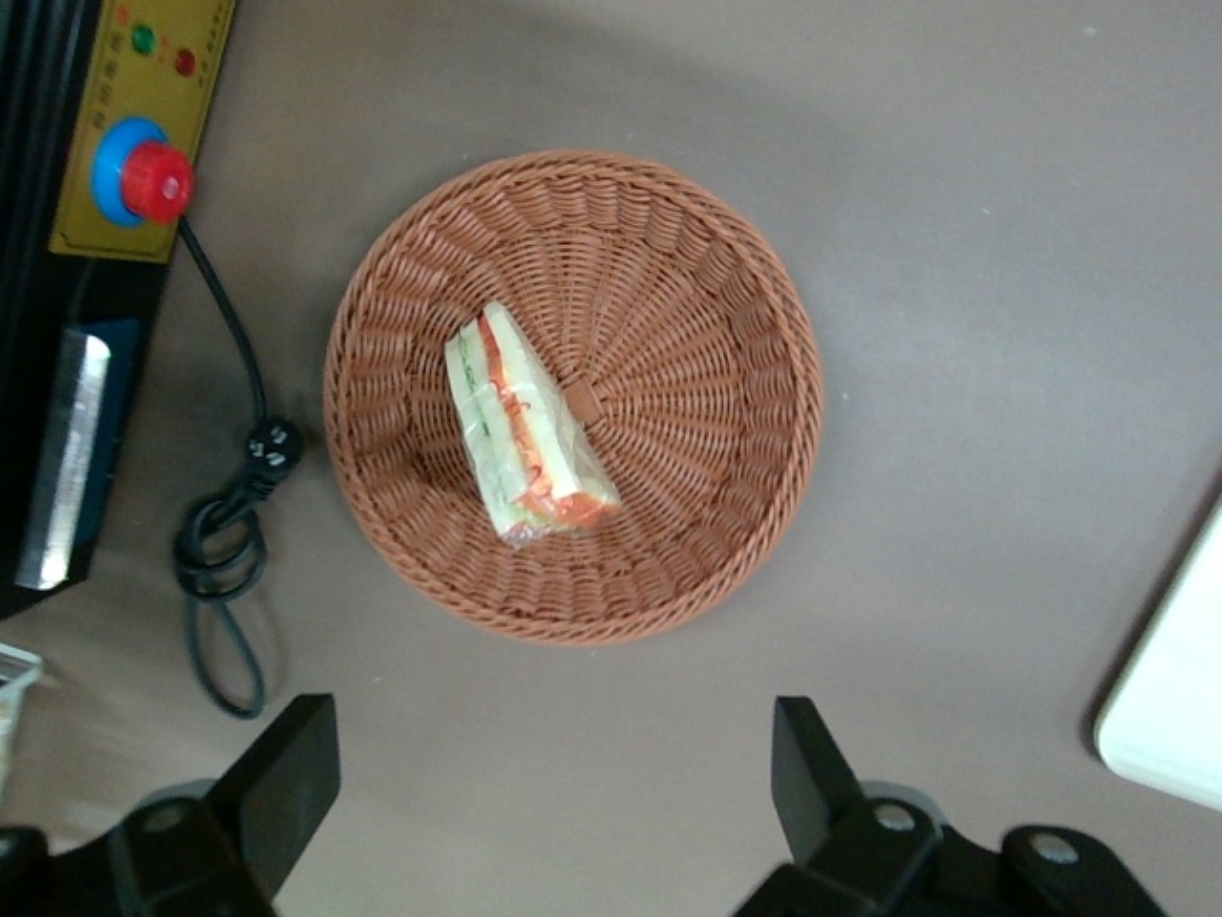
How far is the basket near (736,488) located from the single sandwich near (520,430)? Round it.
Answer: 6 inches
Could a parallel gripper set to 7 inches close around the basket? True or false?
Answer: False
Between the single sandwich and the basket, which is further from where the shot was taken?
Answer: The basket
